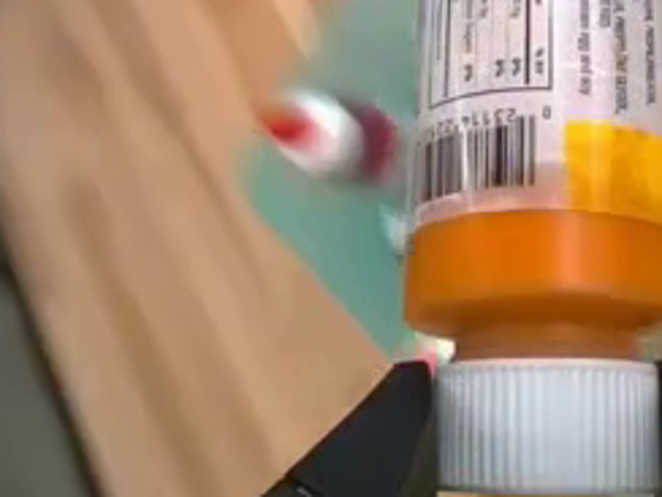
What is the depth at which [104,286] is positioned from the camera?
58.6 cm

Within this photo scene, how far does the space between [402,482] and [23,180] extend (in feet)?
2.032

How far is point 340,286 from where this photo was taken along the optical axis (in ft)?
1.511

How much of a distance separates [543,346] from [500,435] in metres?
0.011

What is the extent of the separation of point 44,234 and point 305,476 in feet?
1.926

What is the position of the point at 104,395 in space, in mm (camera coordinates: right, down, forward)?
(-139, 92, 584)

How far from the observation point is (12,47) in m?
0.665

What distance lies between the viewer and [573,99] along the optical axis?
0.097 metres

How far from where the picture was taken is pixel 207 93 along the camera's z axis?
20.88 inches

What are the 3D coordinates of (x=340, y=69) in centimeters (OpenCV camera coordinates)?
(0.7, -9.3, 46.6)

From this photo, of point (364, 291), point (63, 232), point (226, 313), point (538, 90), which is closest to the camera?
point (538, 90)

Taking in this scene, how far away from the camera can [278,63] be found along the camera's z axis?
49.5cm

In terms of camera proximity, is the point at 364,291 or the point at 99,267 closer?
the point at 364,291

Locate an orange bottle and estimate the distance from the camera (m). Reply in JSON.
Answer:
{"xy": [546, 23], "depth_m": 0.100}

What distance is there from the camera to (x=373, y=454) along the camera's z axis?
0.261 ft

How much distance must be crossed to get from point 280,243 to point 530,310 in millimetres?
397

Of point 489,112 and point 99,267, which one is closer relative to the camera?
point 489,112

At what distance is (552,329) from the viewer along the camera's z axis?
96 millimetres
